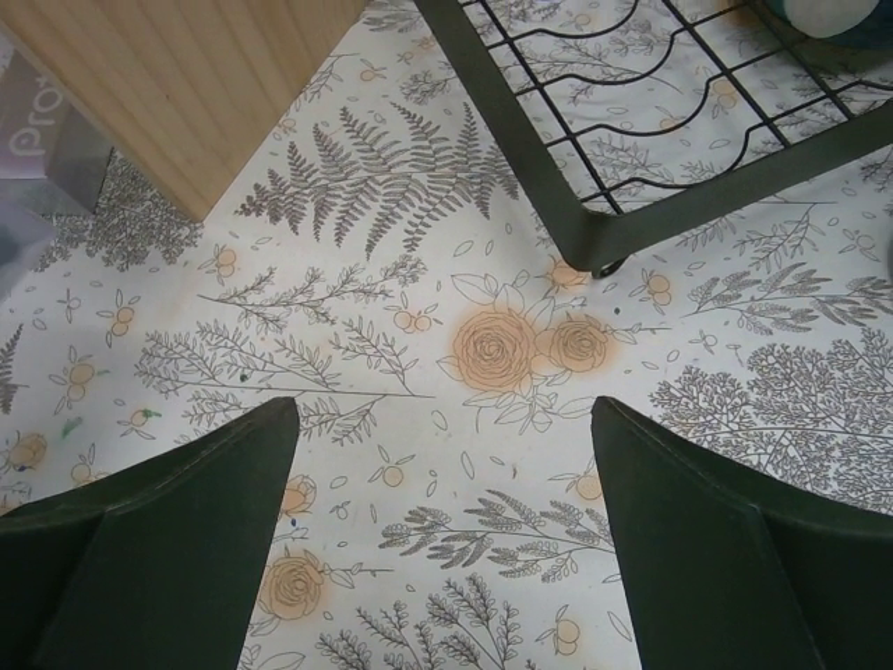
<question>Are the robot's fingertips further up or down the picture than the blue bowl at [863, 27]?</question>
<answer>Down.</answer>
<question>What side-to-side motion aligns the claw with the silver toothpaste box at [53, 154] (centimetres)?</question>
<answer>Left by 20.4 centimetres.</answer>
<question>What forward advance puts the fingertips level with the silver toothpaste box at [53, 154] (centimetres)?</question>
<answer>17.3 centimetres.</answer>
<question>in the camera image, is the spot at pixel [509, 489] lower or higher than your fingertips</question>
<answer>Lower.</answer>
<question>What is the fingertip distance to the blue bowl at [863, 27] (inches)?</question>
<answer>11.4 inches.</answer>
